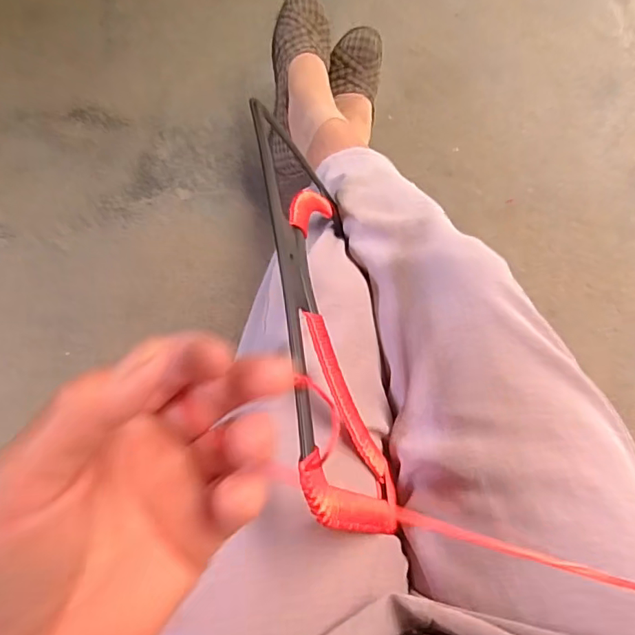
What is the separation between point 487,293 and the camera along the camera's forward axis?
1.153ft

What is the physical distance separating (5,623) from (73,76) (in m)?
0.977

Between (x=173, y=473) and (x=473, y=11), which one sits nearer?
(x=173, y=473)

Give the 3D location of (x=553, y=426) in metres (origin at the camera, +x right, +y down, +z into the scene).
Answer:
(0.145, 0.067, 0.314)

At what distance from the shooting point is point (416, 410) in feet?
1.181

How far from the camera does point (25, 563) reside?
5.66 inches

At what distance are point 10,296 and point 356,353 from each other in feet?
2.295

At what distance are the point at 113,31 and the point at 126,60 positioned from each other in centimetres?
6.4

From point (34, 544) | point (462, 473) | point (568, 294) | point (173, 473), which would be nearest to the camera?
point (34, 544)

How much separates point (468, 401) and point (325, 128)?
1.450 ft

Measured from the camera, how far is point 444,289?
361 millimetres

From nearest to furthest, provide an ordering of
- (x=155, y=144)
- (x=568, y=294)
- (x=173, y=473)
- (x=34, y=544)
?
1. (x=34, y=544)
2. (x=173, y=473)
3. (x=568, y=294)
4. (x=155, y=144)

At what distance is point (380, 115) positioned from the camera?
888mm

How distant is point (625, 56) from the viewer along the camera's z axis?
3.152 ft

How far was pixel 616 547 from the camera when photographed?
11.04 inches

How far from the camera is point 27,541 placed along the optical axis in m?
0.145

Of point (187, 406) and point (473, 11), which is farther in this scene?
point (473, 11)

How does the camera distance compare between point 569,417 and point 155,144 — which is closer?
point 569,417

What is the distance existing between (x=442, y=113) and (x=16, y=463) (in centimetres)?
89.3

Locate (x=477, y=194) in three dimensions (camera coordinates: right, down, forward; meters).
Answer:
(0.269, -0.206, 0.855)

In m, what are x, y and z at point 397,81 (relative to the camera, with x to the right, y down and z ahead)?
(0.141, -0.417, 0.902)

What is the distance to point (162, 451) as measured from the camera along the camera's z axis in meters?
0.198

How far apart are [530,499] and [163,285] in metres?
0.649
